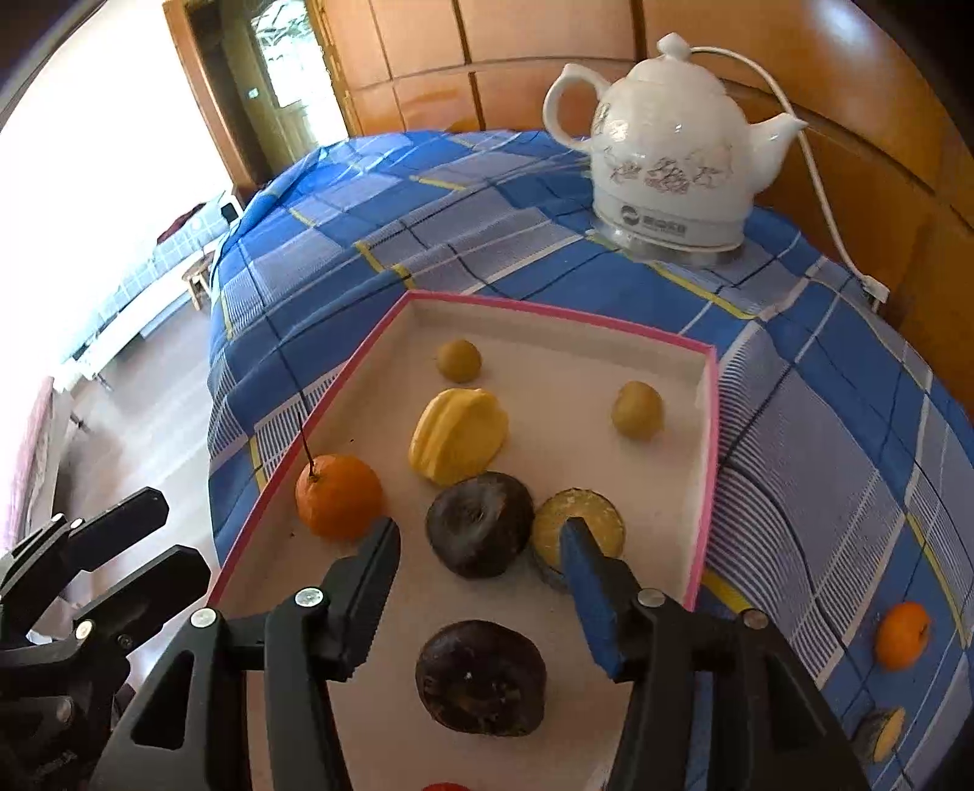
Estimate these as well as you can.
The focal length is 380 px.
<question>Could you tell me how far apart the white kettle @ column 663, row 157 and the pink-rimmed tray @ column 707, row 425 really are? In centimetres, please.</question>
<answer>19.7cm</answer>
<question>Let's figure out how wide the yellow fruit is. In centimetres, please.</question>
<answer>4.0cm</answer>
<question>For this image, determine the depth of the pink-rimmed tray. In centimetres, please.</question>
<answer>14.7cm</answer>
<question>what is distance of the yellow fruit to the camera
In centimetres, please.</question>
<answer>16.5cm</answer>
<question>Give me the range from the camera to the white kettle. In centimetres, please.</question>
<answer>19.1cm</answer>
